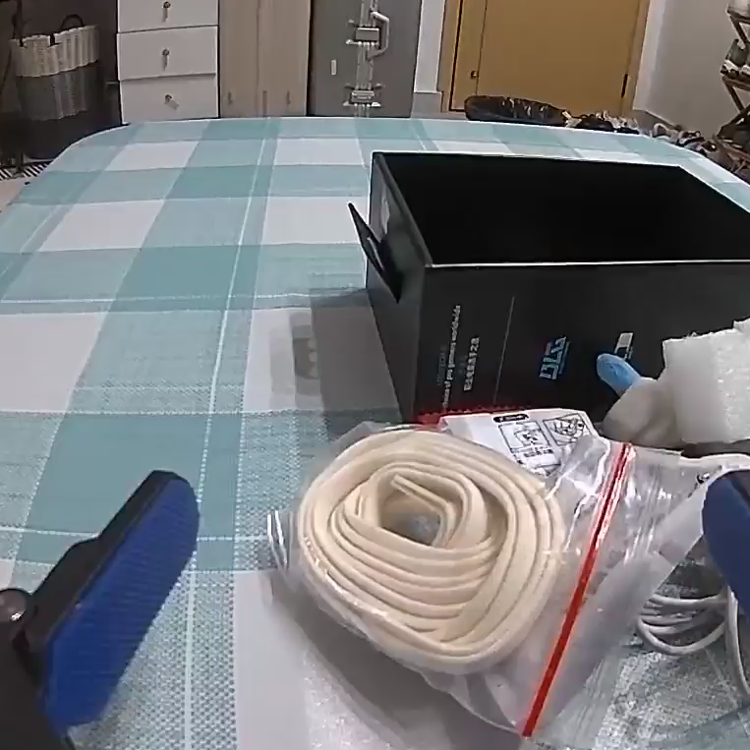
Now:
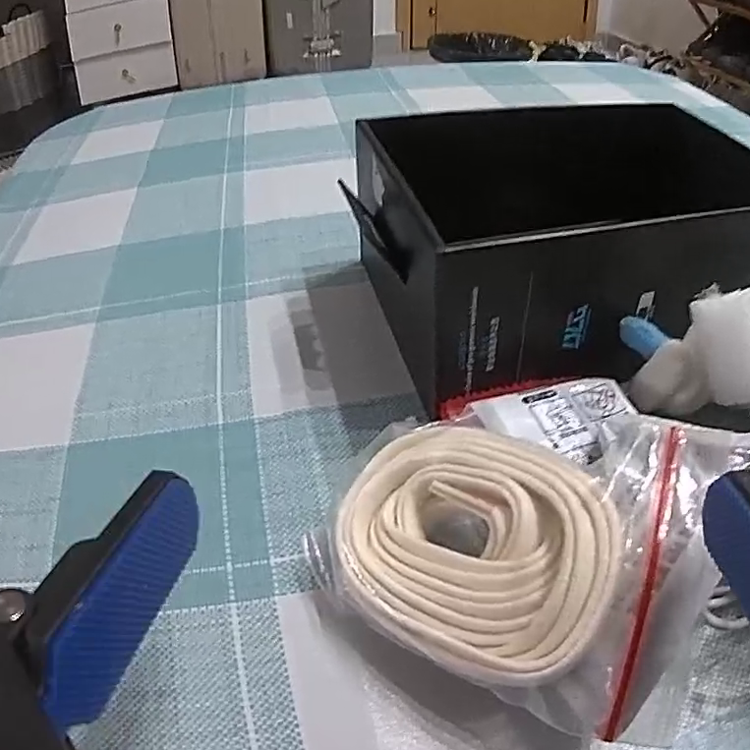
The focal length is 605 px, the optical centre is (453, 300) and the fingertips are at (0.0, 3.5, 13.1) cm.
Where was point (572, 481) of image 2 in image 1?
[523, 483]
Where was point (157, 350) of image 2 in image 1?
[161, 342]
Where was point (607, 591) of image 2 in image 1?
[543, 586]
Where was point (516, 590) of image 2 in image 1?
[457, 577]
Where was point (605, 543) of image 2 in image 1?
[545, 540]
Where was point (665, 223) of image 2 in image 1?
[649, 266]
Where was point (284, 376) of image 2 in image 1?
[277, 380]
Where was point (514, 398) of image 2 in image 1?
[487, 416]
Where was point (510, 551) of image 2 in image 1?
[456, 541]
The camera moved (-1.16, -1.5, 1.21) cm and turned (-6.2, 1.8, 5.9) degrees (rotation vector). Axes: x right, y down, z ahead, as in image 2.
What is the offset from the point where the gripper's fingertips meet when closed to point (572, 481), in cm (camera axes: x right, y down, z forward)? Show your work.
In image 1: (523, 483)
Lens distortion: small
Without the rotation = (523, 483) rotated by (6.2, -1.8, -5.9) degrees = (517, 406)
Shift in y = 406 - 481 = -75 px
Pixels from centre = 406 - 300 = 106 px
Depth = (focal length * move down - pixels from centre * move ahead) / shift = (605 * (-1.5) - 106 * 1.21) / (-75) = (-907.5 - 128.26) / (-75) = -1035.76 / (-75) = 13.8 cm
Right of the camera ~ 2.9 cm
Down from the camera ~ 4.4 cm
Offset = (right, down, depth) - fingertips = (2.9, 4.4, 13.8) - (0.0, 3.5, 13.1) = (2.9, 0.9, 0.7) cm
Between the fingers? maybe
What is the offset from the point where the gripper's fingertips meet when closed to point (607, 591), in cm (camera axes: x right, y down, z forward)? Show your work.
In image 1: (543, 586)
Lens distortion: too large to triangulate
Depth by eye ~ 11.6 cm
Right of the camera ~ 3.3 cm
Down from the camera ~ 6.2 cm
Offset = (right, down, depth) - fingertips = (3.3, 6.2, 11.6) - (0.0, 3.5, 13.1) = (3.3, 2.7, -1.5) cm
Between the fingers? no
